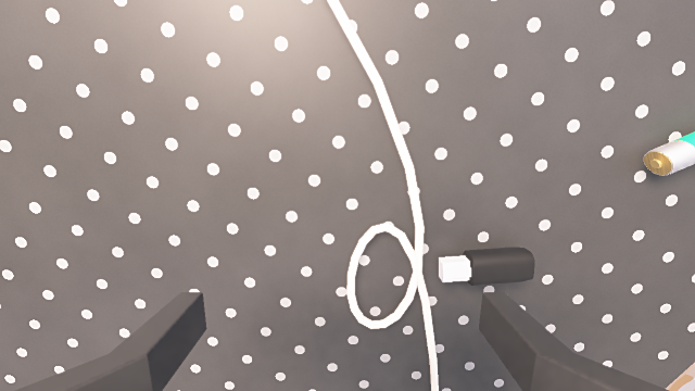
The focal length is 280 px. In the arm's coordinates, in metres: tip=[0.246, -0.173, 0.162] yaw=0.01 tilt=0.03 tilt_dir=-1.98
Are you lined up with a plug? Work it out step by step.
Plug: pixel (489, 266)
Going straight down, the gripper lands at: (345, 243)
Gap right in the picture ≈ 0.076 m
Gap up in the picture ≈ -0.007 m
Picture right, in the arm's axes = (cos(yaw), sin(yaw)) = (cos(0.01), sin(0.01)) = (1.000, 0.010)
Picture up, in the arm's axes = (-sin(yaw), cos(yaw)) = (-0.010, 1.000)
Move = gap right × picture right + gap up × picture up = 0.076 × (1.000, 0.010) + (-0.007) × (-0.010, 1.000) = (0.076, -0.006) m
Target = tip + move = (0.246, -0.173) + (0.076, -0.006) = (0.322, -0.179) m
Length of the move = √(0.076² + (-0.006)²) = 0.076 m
Lined up (within 0.02 m)? 0.076 ≥ 0.02, so no
